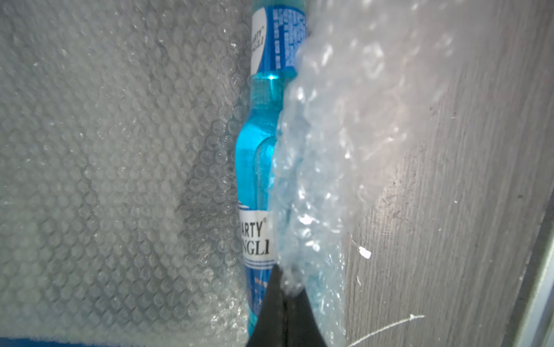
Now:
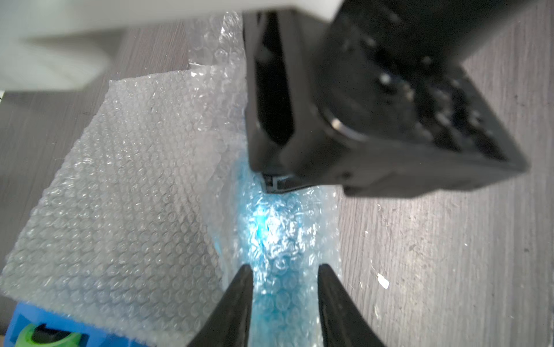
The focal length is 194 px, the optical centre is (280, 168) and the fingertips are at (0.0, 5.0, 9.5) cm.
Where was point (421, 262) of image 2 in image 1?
[406, 227]
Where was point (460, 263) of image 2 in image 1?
[447, 222]
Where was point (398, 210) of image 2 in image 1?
[381, 177]
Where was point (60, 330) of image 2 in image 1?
out of view
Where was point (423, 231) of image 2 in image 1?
[409, 195]
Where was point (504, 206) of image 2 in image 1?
[507, 151]
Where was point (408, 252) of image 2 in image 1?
[391, 220]
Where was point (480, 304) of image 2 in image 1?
[462, 255]
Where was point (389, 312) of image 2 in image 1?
[371, 277]
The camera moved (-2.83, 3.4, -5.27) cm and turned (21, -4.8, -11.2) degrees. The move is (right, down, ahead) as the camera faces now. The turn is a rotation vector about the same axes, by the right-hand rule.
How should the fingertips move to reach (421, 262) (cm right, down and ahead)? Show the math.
In image 1: (406, 227)
Lens distortion: small
With the camera's turn undone = (406, 227) rotated by (-21, 4.8, 11.2) degrees = (440, 364)
Shift in y = 364 - 262 = 102 px
Pixels from centre = 364 - 168 = 196 px
Depth = (focal length × move down - pixels from centre × move ahead) / shift = (194 × 3.4 - 196 × (-5.27)) / 102 = (659.6 - (-1032.92)) / 102 = 1692.52 / 102 = 16.6 cm
Right of the camera ≈ 12.1 cm
Down from the camera ≈ 7.6 cm
Offset = (right, down, depth) - fingertips = (12.1, 7.6, 16.6) - (0.0, 5.0, 9.5) = (12.1, 2.6, 7.1) cm
If I closed now, would that point be between the fingertips? no
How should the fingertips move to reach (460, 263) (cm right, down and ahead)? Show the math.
In image 1: (447, 222)
Lens distortion: small
With the camera's turn undone = (447, 222) rotated by (-21, 4.8, 11.2) degrees = (500, 371)
Shift in y = 371 - 263 = 108 px
Pixels from centre = 371 - 168 = 203 px
Depth = (focal length × move down - pixels from centre × move ahead) / shift = (194 × 3.4 - 203 × (-5.27)) / 108 = (659.6 - (-1069.81)) / 108 = 1729.41 / 108 = 16.0 cm
Right of the camera ≈ 14.9 cm
Down from the camera ≈ 7.4 cm
Offset = (right, down, depth) - fingertips = (14.9, 7.4, 16.0) - (0.0, 5.0, 9.5) = (14.9, 2.4, 6.5) cm
If I closed now, would that point be between the fingertips? no
